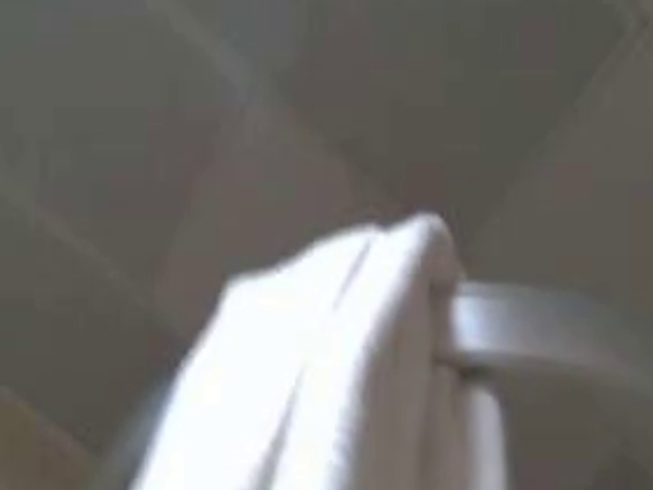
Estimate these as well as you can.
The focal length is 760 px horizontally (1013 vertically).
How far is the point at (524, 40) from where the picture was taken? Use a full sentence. Relative to the camera, the point at (524, 40) sits at a depth of 83.1 centimetres.
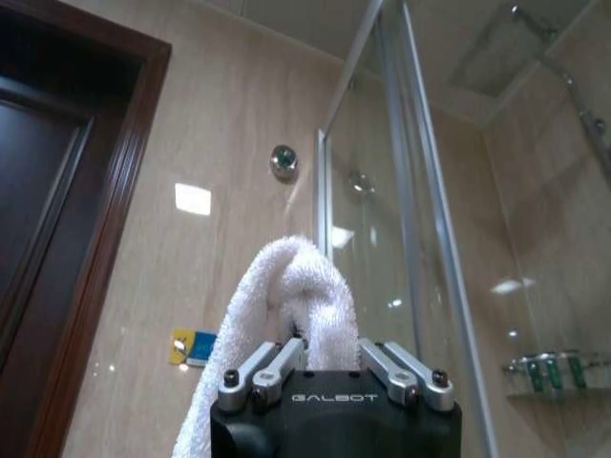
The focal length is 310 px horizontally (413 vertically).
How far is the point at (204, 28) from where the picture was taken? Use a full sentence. Relative to the camera, the point at (204, 28) sits at a depth of 111.7 centimetres.
